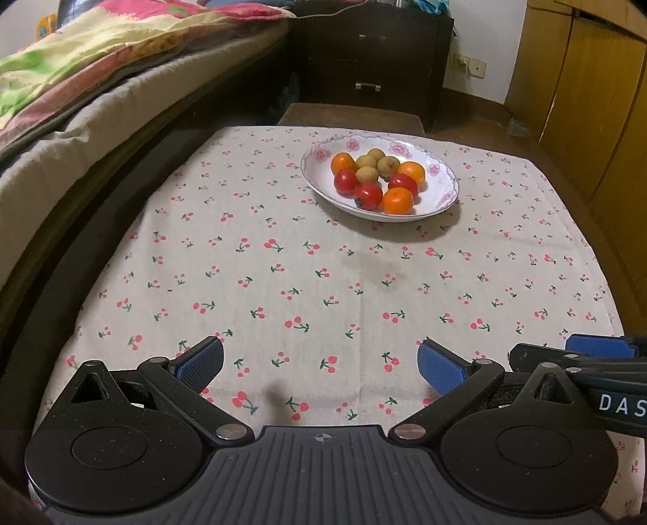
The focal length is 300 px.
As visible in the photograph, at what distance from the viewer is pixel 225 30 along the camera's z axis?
45.7 cm

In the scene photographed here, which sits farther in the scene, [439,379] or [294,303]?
[294,303]

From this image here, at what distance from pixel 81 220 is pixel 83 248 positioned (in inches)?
1.15

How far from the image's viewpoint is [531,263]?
289 mm

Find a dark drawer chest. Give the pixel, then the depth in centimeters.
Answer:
(372, 60), 88.1 centimeters

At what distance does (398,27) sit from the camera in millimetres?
765

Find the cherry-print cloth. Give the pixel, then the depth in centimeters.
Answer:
(324,283), 26.7 centimeters

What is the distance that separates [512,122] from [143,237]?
157.4 centimetres

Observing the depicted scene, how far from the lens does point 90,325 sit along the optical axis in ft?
0.71

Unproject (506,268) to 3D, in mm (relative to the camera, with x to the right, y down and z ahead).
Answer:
(199, -5, 284)

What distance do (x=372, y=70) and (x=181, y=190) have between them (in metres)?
0.92

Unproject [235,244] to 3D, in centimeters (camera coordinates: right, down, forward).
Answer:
(-8.6, -2.8, 29.1)

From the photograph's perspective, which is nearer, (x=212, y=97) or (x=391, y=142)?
(x=391, y=142)

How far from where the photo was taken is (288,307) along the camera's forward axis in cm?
24.9

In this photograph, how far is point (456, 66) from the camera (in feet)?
3.67

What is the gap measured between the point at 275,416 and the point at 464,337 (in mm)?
165

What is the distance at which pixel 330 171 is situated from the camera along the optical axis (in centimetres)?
36.3

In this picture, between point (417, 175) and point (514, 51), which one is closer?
point (417, 175)

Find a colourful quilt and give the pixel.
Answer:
(100, 53)

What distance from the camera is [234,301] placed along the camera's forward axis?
25.0 cm
